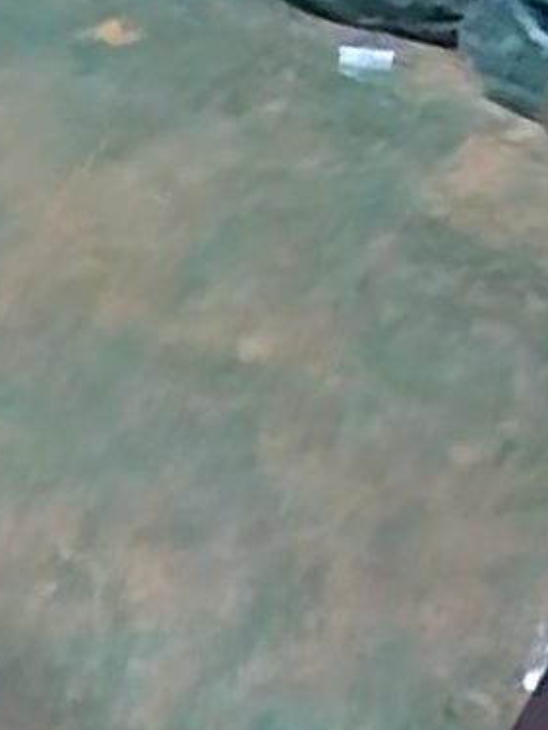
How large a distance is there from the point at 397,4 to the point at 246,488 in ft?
2.76

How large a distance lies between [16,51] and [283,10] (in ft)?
1.26

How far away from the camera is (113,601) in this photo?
1.05m

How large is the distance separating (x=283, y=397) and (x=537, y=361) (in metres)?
0.23

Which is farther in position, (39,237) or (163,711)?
(39,237)

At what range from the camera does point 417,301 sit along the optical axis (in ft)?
4.56

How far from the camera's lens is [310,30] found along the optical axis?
1.79 metres

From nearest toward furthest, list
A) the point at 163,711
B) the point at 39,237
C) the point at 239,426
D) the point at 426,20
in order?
1. the point at 163,711
2. the point at 239,426
3. the point at 39,237
4. the point at 426,20

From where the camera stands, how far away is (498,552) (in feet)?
3.72

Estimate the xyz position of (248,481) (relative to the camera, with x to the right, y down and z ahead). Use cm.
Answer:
(-2.1, 9.3, 115.1)

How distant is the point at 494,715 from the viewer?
0.99m

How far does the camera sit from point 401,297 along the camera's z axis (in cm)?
138.7

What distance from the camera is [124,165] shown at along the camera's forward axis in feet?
4.89

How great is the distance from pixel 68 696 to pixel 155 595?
0.11m

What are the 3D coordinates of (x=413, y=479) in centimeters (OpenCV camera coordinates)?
(11.3, 9.3, 118.8)

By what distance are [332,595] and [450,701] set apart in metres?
0.12

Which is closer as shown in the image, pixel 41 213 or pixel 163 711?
pixel 163 711

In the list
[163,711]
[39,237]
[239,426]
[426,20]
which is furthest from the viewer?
[426,20]

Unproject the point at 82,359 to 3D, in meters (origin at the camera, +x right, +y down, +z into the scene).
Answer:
(-0.168, -0.005, 1.235)

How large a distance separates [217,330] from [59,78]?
51.5cm

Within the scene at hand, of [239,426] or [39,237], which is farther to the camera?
[39,237]

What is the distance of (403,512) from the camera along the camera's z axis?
1163 mm

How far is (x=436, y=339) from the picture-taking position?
1335mm
